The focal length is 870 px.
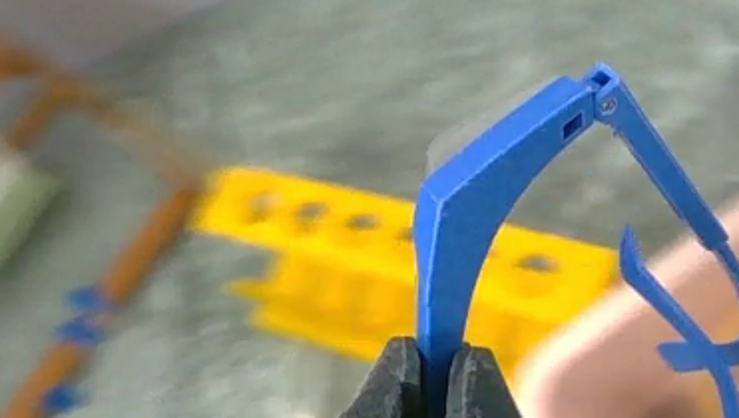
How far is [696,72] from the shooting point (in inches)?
18.68

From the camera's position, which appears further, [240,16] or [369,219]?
[240,16]

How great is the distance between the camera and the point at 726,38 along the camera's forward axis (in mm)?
474

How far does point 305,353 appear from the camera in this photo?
0.527 meters

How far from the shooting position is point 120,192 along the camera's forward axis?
2.113 feet

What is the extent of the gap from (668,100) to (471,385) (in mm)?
397

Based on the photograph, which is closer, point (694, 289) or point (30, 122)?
point (694, 289)

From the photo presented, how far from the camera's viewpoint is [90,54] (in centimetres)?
71.0

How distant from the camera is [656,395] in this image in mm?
368

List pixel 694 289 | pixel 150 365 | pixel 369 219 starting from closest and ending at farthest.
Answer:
pixel 694 289 < pixel 369 219 < pixel 150 365

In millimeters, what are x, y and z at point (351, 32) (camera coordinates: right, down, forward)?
(-10, -119, 602)

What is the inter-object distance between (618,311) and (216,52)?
430mm

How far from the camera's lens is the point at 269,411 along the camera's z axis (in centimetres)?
52.5

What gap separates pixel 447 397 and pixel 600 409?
241 mm

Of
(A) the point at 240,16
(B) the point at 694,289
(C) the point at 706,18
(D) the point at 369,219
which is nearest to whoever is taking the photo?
(B) the point at 694,289

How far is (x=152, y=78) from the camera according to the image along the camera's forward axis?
674 mm

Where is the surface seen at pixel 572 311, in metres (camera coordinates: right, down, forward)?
(0.088, 0.044, 0.364)

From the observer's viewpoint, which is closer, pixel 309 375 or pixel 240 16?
pixel 309 375

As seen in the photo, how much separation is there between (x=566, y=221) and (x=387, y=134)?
137 mm

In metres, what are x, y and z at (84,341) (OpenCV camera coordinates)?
(-0.183, 0.087, 0.586)

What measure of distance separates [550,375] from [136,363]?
357 millimetres

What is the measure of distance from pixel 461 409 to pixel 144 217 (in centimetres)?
54.1

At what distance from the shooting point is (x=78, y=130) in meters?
0.684
